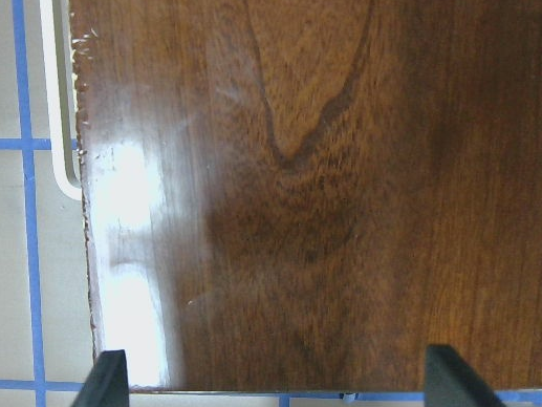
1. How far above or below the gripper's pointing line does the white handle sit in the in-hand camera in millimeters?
According to the wrist camera, the white handle sits relative to the claw's center line at 121 millimeters up.
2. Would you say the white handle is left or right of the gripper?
To grasp the white handle, the jaws have to slide left.
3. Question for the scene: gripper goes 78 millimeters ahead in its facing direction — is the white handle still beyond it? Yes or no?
yes
